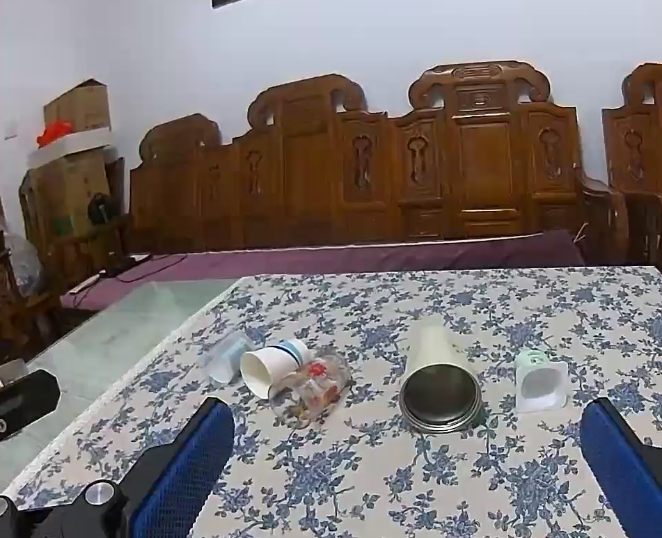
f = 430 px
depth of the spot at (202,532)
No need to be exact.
360 millimetres.

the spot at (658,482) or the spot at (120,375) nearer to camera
The spot at (658,482).

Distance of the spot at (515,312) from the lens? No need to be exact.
680 millimetres.

